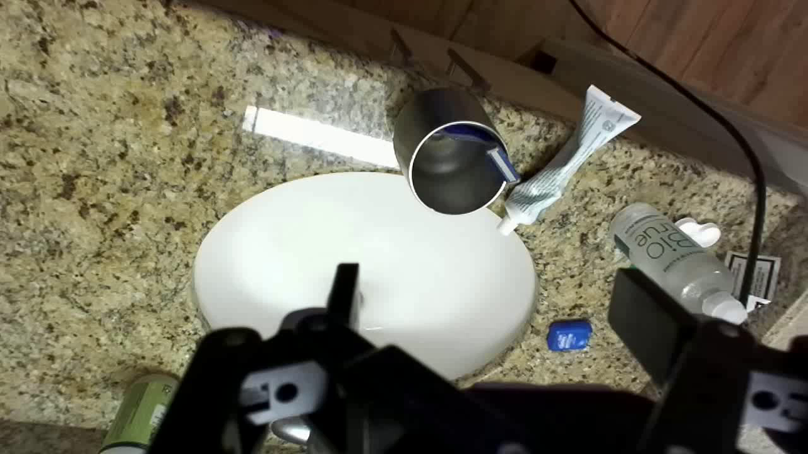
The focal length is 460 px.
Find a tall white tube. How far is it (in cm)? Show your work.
Location: (607, 117)
Edge pixels: (507, 210), (615, 101)
Size in pixels = √((615 − 507)² + (210 − 101)²) = 153 px
Real size ≈ 14.5 cm
Distance = focal length × real size ÷ size in pixels = 460 × 14.5 ÷ 153 = 43.6 cm
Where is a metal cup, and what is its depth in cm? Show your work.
Location: (458, 172)
Edge pixels: (421, 92), (479, 208)
Size in pixels = √((479 − 421)² + (208 − 92)²) = 130 px
Real size ≈ 11.0 cm
Distance = focal length × real size ÷ size in pixels = 460 × 11.0 ÷ 130 = 38.9 cm
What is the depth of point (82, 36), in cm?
38.5
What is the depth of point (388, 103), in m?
0.44
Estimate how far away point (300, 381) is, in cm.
11.3
